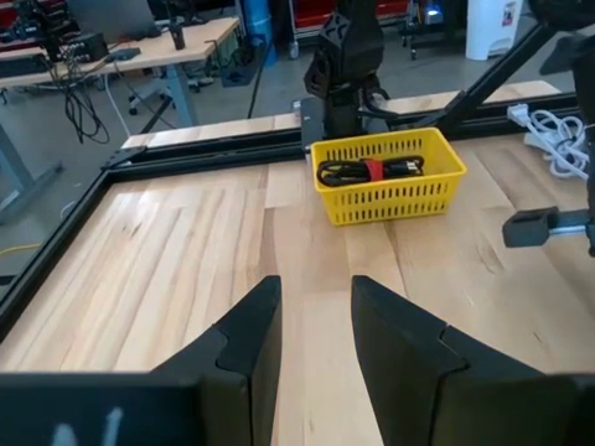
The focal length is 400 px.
- Work out how far the spot at (449, 60) is from the camera's viewpoint.
[A] 89.8in
[B] 136.5in
[C] 207.6in
[D] 315.8in
- [B] 136.5in
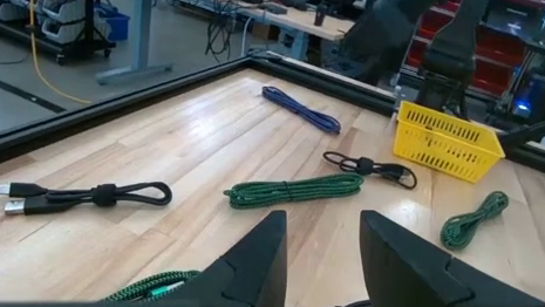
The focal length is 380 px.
- Work out how far the spot at (260, 93) is from the camera's viewpoint.
[A] 37.6in
[B] 26.3in
- [B] 26.3in
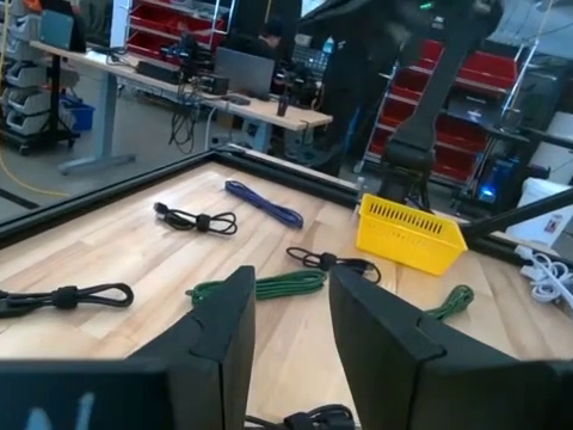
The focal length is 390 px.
- Work out how far the spot at (143, 339) is from the camera's viewpoint.
[A] 26.2in
[B] 12.1in
[C] 5.6in
[D] 2.6in
- [B] 12.1in
